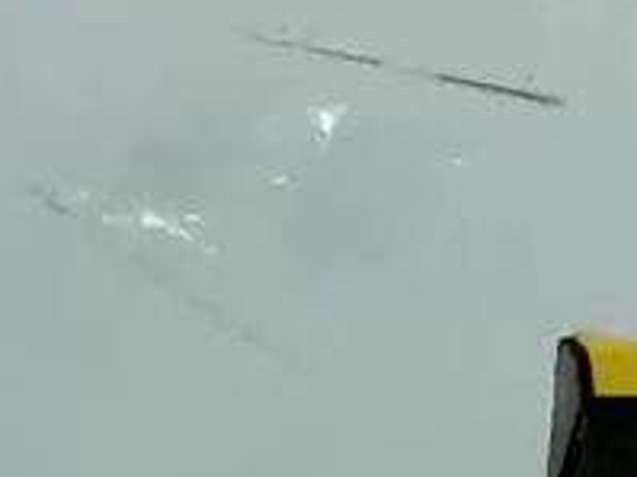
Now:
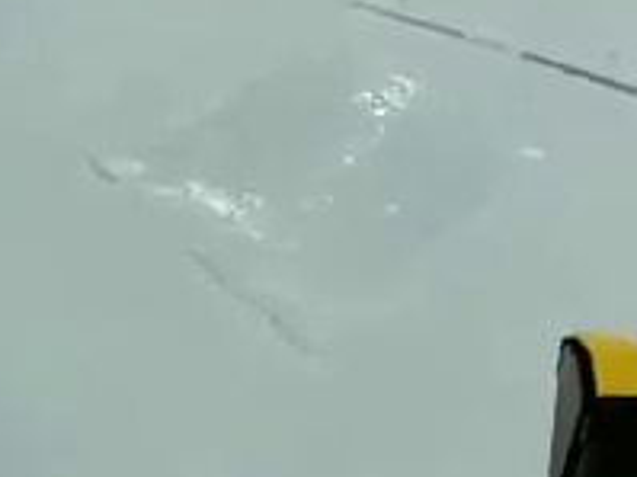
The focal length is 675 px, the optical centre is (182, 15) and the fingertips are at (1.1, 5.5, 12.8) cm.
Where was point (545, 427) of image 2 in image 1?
[541, 428]
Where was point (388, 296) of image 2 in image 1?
[343, 302]
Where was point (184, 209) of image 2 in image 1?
[135, 235]
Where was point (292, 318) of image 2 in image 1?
[250, 333]
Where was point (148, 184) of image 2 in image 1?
[96, 212]
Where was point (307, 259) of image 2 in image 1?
[258, 276]
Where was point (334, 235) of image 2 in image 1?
[283, 252]
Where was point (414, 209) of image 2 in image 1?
[358, 225]
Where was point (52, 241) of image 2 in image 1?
[10, 268]
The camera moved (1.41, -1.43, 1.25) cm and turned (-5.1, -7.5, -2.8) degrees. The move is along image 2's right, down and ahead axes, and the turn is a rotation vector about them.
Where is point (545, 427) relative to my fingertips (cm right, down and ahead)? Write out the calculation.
In image 1: (541, 428)
Lens distortion: too large to triangulate
Depth ≈ 20.0 cm
Right of the camera ≈ 14.2 cm
Down from the camera ≈ 16.2 cm
Offset = (right, down, depth) - fingertips = (14.2, 16.2, 20.0) - (1.1, 5.5, 12.8) = (13.1, 10.7, 7.2) cm
If I closed now, would that point be between the fingertips? no
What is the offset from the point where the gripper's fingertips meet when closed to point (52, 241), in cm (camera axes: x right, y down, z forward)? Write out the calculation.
In image 1: (10, 268)
Lens distortion: too large to triangulate
Depth ≈ 29.3 cm
Right of the camera ≈ -5.9 cm
Down from the camera ≈ 10.4 cm
Offset = (right, down, depth) - fingertips = (-5.9, 10.4, 29.3) - (1.1, 5.5, 12.8) = (-7.0, 4.9, 16.5) cm
If I closed now, would that point be between the fingertips? no
